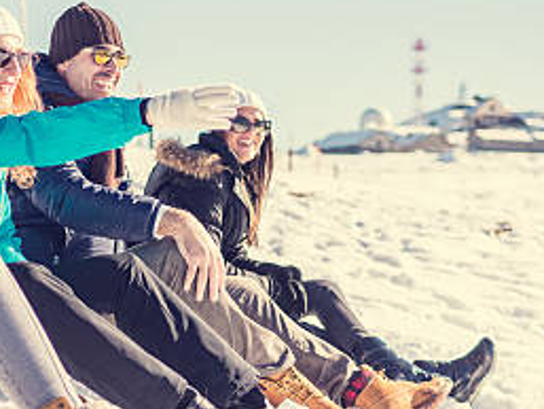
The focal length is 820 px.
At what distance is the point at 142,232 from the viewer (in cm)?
285

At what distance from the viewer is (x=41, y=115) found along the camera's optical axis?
95.9 inches

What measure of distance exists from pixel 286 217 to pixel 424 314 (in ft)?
11.0

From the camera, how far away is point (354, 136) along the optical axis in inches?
1972

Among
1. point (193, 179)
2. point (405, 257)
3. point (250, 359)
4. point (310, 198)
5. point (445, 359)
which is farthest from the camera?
point (310, 198)

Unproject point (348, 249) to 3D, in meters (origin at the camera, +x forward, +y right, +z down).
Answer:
(7.44, 0.69, 0.40)

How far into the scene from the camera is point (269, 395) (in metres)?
3.27

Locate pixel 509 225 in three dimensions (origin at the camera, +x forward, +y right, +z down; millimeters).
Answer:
(10946, 3148, 281)

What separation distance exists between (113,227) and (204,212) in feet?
2.72

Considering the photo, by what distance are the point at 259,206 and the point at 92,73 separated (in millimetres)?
1012

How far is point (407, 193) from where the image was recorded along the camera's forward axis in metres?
19.1

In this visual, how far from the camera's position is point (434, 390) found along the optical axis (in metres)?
3.62

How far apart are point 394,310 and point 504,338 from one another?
2.37 ft

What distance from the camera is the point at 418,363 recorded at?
400cm

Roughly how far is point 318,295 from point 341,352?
1.38 ft

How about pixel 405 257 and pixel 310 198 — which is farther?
pixel 310 198

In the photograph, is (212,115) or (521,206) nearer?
(212,115)

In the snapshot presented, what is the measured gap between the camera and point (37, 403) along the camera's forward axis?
2088mm

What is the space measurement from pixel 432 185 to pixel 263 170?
19537 mm

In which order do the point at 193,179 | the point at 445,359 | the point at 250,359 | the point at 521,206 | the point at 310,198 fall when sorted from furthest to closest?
1. the point at 521,206
2. the point at 310,198
3. the point at 445,359
4. the point at 193,179
5. the point at 250,359

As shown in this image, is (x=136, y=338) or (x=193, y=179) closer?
(x=136, y=338)

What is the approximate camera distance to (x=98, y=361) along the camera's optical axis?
240 cm

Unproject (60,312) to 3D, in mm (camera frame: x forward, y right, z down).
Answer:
(2397, -626, 319)
